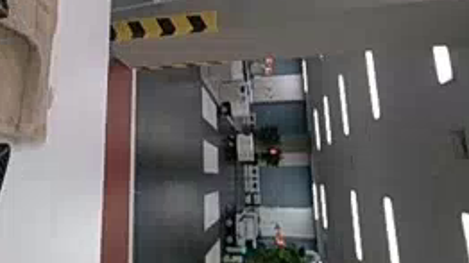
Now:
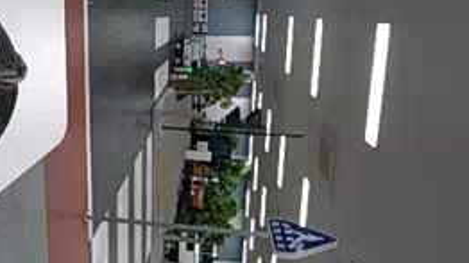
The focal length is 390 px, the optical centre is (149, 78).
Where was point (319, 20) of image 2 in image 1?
[387, 200]
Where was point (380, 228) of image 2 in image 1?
out of view
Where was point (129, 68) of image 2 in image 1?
[178, 253]
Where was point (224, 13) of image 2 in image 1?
[277, 182]
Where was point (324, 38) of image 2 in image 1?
[397, 222]
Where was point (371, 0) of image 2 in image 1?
[444, 184]
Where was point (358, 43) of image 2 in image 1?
[442, 234]
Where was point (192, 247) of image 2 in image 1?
out of view
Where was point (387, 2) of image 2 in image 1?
[465, 189]
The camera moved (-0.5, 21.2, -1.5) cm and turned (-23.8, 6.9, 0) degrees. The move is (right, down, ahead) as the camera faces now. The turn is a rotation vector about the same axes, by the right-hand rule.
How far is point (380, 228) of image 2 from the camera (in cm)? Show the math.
In image 1: out of view, so can't triangulate
Depth ≈ 373.3 cm
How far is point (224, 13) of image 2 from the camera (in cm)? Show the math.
In image 1: (277, 182)
Lens distortion: small
Corrected for the turn = (277, 182) rotated by (23.8, -6.9, 0) degrees = (224, 16)
Parallax in y = 16 − 13 = 3 px, too small to triangulate
Depth ≈ 1445.7 cm
